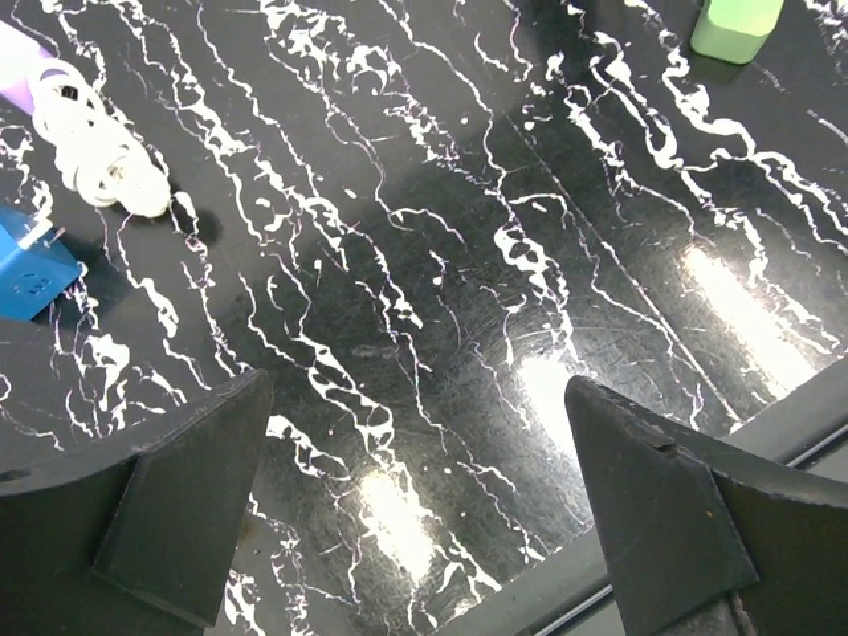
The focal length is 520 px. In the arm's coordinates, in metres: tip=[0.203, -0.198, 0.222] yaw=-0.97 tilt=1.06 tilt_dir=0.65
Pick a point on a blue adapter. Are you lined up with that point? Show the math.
Blue adapter: at (27, 272)
Spot straight below the gripper: (450, 410)
Offset right in the picture ≈ -0.298 m
Offset up in the picture ≈ 0.092 m
Picture right, in the arm's axes = (cos(yaw), sin(yaw)) = (cos(-0.97), sin(-0.97)) = (0.565, -0.825)
Picture up, in the arm's axes = (-sin(yaw), cos(yaw)) = (0.825, 0.565)
Move = offset right · picture right + offset up · picture up = -0.298 · (0.565, -0.825) + 0.092 · (0.825, 0.565) = (-0.092, 0.298) m
Target = tip + move = (0.203, -0.198) + (-0.092, 0.298) = (0.111, 0.100) m
Distance to move = √((-0.092)² + 0.298²) = 0.312 m
Lined up (within 0.02 m)? 0.312 ≥ 0.02, so no
